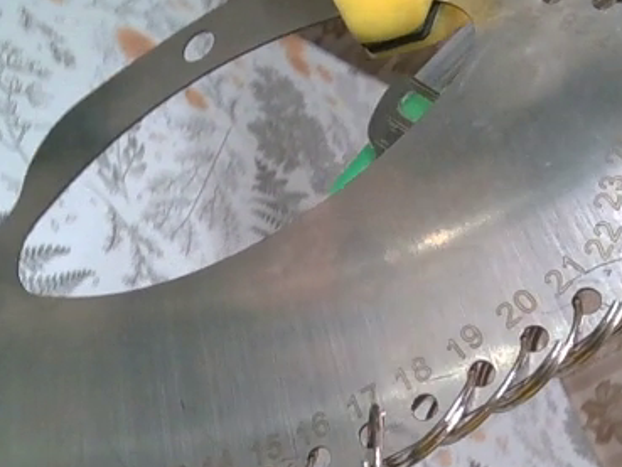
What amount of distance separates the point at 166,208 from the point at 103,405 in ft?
1.060

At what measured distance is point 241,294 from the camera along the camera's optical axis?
0.123m

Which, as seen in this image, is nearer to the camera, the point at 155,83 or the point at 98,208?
the point at 155,83

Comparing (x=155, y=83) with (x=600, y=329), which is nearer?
(x=600, y=329)

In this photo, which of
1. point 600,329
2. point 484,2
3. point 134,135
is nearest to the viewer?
point 600,329

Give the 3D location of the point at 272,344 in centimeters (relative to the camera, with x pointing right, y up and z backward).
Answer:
(-0.7, -2.0, -11.5)

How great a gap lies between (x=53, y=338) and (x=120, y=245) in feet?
0.862

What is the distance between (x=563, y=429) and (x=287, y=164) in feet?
1.170

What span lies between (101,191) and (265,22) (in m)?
0.281

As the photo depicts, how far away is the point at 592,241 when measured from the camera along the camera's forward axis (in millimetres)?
104

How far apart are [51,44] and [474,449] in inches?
16.60

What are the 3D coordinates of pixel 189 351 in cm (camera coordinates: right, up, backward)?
(-2.2, -2.2, -12.2)

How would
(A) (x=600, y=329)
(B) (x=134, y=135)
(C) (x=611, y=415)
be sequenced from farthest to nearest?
1. (C) (x=611, y=415)
2. (B) (x=134, y=135)
3. (A) (x=600, y=329)

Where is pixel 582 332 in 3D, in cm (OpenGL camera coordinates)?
(4.2, -1.5, -9.9)

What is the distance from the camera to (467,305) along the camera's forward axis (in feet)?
0.356

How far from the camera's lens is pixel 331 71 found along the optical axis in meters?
0.740

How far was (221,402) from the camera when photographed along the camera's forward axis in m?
0.115

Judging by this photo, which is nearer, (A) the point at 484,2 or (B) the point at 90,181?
(A) the point at 484,2

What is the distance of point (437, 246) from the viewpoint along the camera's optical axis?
0.116m

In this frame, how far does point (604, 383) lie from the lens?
0.654 m

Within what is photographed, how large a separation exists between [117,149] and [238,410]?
362 mm

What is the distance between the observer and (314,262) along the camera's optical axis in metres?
0.120

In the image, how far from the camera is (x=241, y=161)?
0.528 metres
